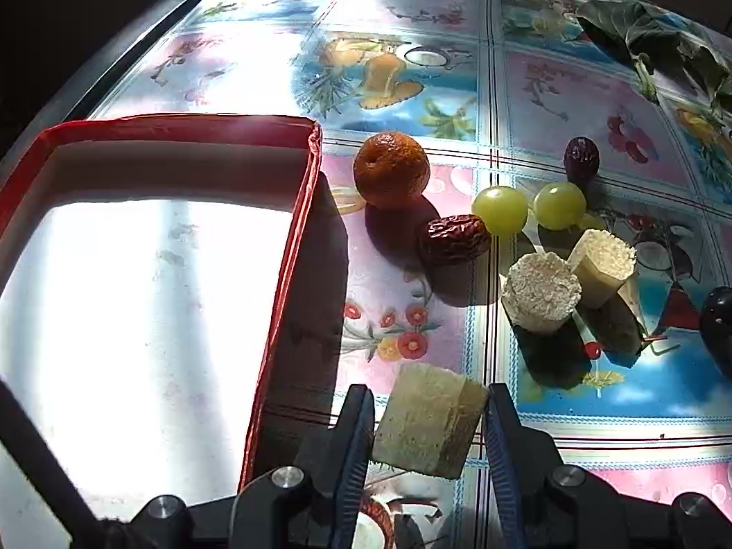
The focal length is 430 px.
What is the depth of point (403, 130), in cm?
23.8
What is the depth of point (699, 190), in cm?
24.6
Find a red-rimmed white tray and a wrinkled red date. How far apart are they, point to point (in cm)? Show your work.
Red-rimmed white tray: at (122, 277), depth: about 16.8 cm
Wrinkled red date: at (450, 240), depth: about 18.0 cm
Offset across the image: about 15.7 cm
Depth offset = 18.0 - 16.8 = 1.2 cm
Distance = sqrt(offset across the image^2 + depth offset^2) = sqrt(15.7^2 + 1.2^2) = 15.7 cm
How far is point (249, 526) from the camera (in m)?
0.063
